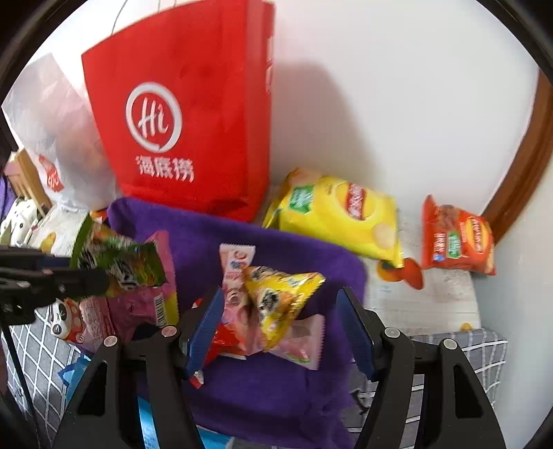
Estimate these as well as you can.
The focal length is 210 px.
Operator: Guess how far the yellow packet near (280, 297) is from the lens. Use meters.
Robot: 0.157 m
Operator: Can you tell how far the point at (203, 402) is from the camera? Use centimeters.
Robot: 14.0 cm
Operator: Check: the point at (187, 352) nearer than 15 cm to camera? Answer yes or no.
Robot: Yes
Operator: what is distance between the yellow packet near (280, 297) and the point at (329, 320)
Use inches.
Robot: 2.5 in
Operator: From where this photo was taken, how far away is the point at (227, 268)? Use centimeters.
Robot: 21.3 cm
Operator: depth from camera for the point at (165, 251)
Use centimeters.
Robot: 18.0 cm
